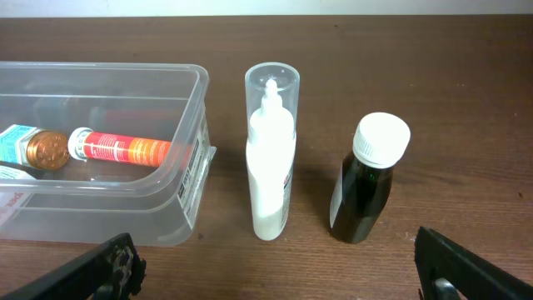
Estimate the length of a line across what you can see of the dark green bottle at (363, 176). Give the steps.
True span ≈ 3.3 cm
Edge pixels: (341, 168), (390, 186)
Span in the image = √((390 − 341)² + (186 − 168)²) = 52 px
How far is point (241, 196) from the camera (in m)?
0.259
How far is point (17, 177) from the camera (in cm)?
23.8
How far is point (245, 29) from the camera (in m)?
0.518
